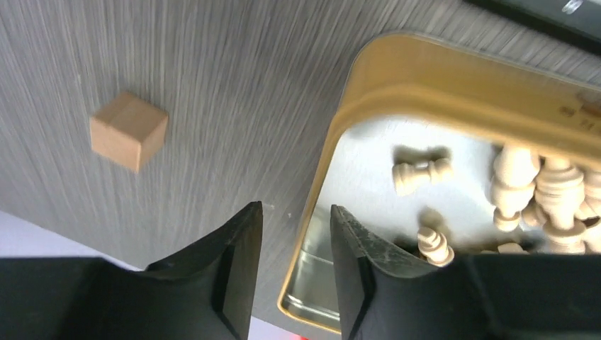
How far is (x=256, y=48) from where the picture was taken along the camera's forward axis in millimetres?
144

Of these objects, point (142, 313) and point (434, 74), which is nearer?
point (142, 313)

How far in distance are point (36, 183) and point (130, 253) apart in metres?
0.124

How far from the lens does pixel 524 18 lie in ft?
0.322

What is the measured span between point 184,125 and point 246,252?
119mm

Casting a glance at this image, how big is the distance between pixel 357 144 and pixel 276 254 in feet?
0.508

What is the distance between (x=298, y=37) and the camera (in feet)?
0.446

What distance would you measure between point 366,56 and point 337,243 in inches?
2.90

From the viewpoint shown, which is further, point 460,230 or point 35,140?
point 35,140

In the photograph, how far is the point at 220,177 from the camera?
220 millimetres

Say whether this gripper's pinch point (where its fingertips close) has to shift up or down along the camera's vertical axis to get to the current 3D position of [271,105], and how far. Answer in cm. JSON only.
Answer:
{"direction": "up", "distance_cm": 5.3}

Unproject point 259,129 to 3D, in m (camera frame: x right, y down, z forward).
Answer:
(-0.024, -0.024, 0.179)

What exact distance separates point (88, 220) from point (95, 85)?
20.7 centimetres

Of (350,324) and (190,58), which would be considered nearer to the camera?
(350,324)

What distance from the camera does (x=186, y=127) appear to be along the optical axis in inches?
7.60

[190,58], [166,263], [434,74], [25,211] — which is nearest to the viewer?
[166,263]

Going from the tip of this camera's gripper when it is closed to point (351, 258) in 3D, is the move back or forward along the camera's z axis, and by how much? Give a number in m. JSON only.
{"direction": "back", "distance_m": 0.064}

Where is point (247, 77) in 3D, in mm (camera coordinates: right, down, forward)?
(-27, -48, 157)

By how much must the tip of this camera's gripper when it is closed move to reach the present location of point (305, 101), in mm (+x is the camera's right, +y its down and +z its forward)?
(6, -54, 9)

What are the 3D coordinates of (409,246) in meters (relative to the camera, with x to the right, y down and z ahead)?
(0.077, 0.054, 0.215)

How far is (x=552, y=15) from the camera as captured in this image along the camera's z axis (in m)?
0.095

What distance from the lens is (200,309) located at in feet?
0.190

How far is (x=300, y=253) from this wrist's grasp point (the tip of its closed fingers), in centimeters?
10.9

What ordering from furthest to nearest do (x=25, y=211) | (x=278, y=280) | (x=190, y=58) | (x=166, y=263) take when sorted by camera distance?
(x=25, y=211) → (x=278, y=280) → (x=190, y=58) → (x=166, y=263)

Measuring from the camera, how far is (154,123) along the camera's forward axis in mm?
180

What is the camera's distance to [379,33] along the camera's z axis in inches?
4.97

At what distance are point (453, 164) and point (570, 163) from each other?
0.045 metres
